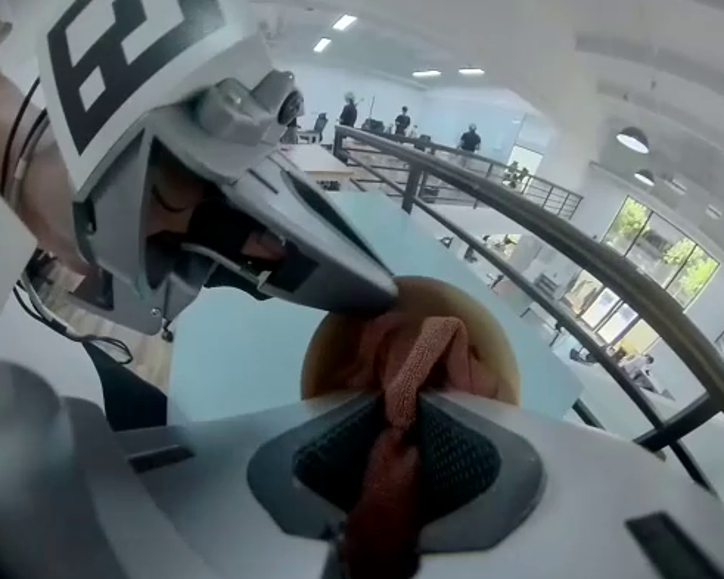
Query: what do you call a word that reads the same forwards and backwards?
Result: it's called a palindrome.
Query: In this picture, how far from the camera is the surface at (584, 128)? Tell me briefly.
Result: Roughly 8.7 feet.
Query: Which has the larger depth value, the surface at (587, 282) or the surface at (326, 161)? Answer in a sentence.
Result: The more distant is the surface at (587, 282).
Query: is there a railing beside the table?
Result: yes, a dark one
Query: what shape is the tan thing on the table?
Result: round
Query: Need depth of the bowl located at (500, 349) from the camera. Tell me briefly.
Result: Maybe 0.3 feet.
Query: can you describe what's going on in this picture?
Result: a gripper is holding a reddish cloth by one end, next to a round tan object on a pale blue table. another gripper with a black and white marker on it reaches in from the left. behind them there's a railing and a bright open room with a few people in the distance.
